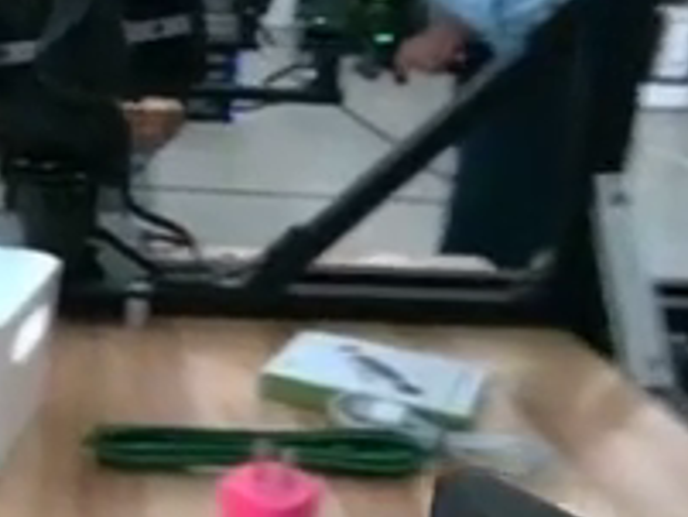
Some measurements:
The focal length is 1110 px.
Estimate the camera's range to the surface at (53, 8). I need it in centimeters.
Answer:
Around 56.7 cm
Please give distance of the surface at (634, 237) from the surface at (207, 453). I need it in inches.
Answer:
Around 15.9 in
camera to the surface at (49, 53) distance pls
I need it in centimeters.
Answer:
Around 56.4 cm
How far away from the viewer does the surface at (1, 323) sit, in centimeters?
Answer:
Around 48.8 cm
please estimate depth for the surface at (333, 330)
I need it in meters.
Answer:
Around 0.792 m
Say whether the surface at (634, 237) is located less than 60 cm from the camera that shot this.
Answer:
No
